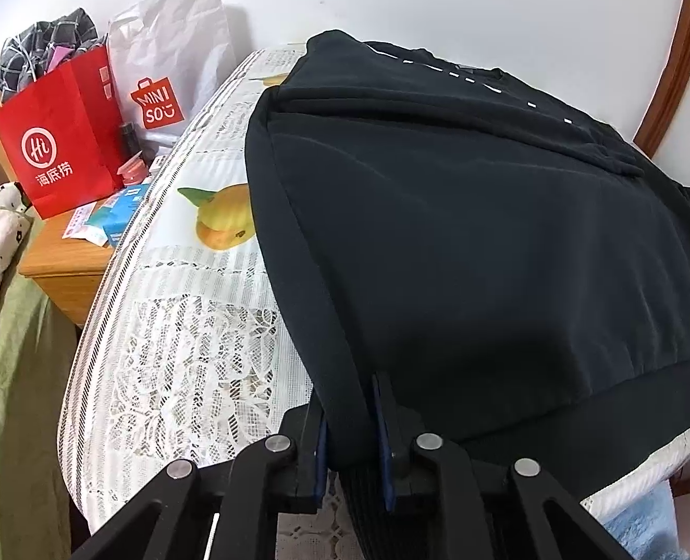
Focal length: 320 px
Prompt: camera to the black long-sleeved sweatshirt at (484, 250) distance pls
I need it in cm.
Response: Somewhere near 16.0 centimetres.

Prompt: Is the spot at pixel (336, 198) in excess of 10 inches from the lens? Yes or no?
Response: no

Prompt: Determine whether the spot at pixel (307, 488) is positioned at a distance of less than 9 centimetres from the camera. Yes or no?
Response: yes

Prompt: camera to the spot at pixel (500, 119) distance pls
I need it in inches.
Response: Maybe 11.0 inches.

